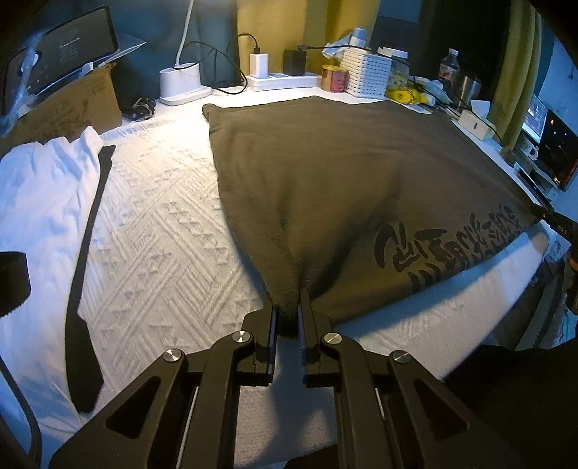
From the lens, the spot at pixel (326,127) is about 11 in away.
From the lens, the spot at pixel (287,298) is about 5 in away.
From the lens, the spot at pixel (133,270) is about 5 in away.
From the lens, the spot at pixel (383,107) is about 14 in away.
From the lens, the spot at pixel (156,100) is about 14 in away.
